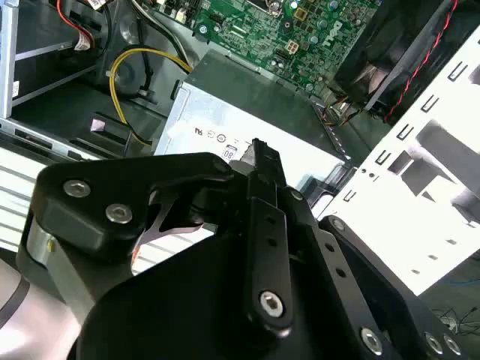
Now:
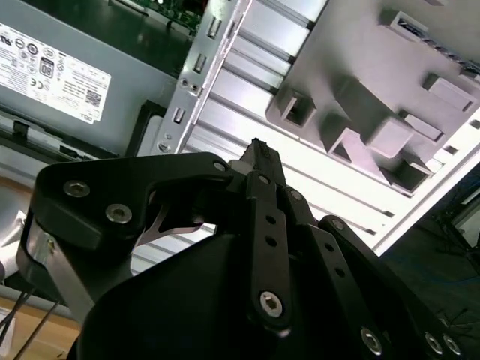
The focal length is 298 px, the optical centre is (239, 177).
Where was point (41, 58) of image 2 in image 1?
[227, 145]
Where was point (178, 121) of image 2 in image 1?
[347, 199]
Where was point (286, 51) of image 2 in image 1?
hidden
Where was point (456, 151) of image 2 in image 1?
out of view
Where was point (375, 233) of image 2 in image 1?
[436, 258]
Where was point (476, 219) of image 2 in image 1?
out of view
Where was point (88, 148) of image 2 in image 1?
hidden
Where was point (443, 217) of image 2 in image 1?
hidden
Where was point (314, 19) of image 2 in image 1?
hidden
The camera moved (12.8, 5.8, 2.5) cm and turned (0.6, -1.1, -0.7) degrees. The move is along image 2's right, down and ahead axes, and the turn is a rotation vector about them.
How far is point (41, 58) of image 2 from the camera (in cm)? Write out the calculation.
Same point in image 1: (227, 145)
Lens distortion: small
Corrected for the turn = (227, 145) rotated by (-0.6, 1.1, 0.7) degrees = (233, 148)
Disparity in x = 233 - 41 = 192 px
Pixels from centre = 233 - 239 = -6 px
Depth = (focal length * move right - pixels from centre * move ahead) / disparity = (298 * 12.8 - (-6) * 2.5) / 192 = (3814.4 - (-15)) / 192 = 3829.4 / 192 = 19.9 cm
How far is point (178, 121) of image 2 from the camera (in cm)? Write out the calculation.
Same point in image 1: (347, 199)
Lens distortion: small
Corrected for the turn = (347, 199) rotated by (-0.6, 1.1, 0.7) degrees = (353, 204)
Disparity in x = 353 - 178 = 175 px
Pixels from centre = 353 - 239 = 114 px
Depth = (focal length * move right - pixels from centre * move ahead) / disparity = (298 * 12.8 - 114 * 2.5) / 175 = (3814.4 - 285) / 175 = 3529.4 / 175 = 20.2 cm
